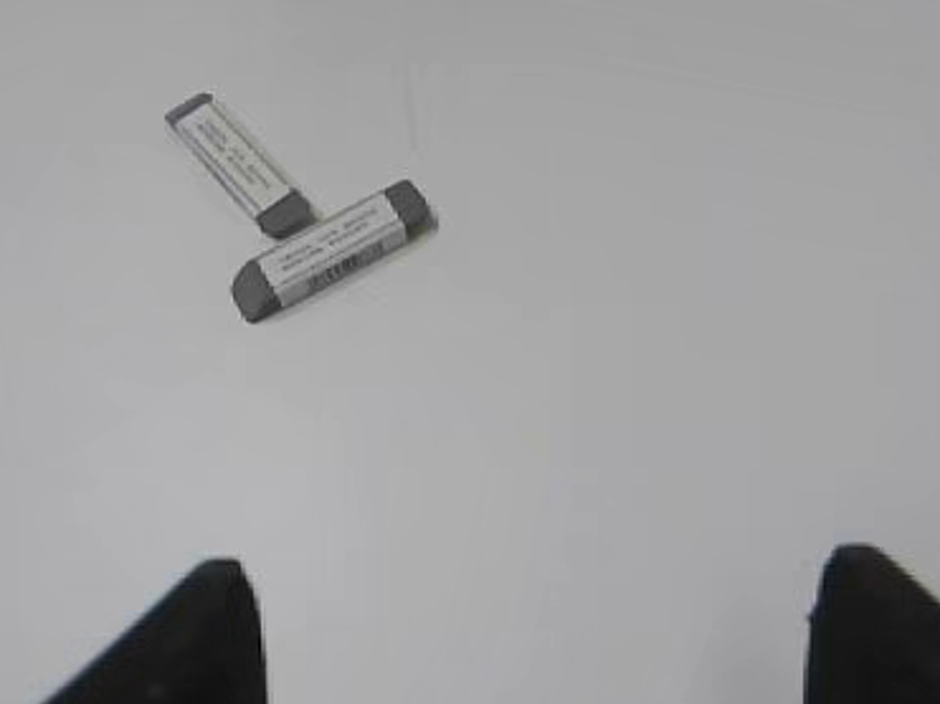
The separation between the fingertips and the eraser seen at (203,122) measures 31.3 centimeters.
